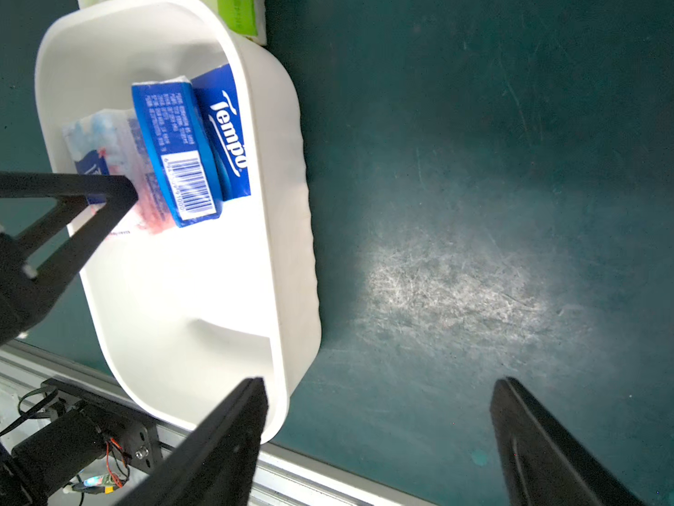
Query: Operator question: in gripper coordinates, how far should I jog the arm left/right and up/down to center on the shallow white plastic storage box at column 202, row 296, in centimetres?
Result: Move the gripper 15.7 cm to the left and 8.9 cm down.
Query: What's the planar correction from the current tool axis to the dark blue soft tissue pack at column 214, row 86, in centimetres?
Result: To center the dark blue soft tissue pack at column 214, row 86 on the tool axis, the gripper moves 9.8 cm to the left and 7.5 cm up.
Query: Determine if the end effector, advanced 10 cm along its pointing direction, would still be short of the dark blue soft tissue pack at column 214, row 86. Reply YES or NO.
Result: YES.
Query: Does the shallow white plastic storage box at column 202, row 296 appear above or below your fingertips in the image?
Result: In the image, the shallow white plastic storage box at column 202, row 296 is above the fingertips.
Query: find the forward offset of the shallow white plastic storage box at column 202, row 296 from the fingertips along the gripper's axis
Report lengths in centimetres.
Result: Something like 15.8 cm.
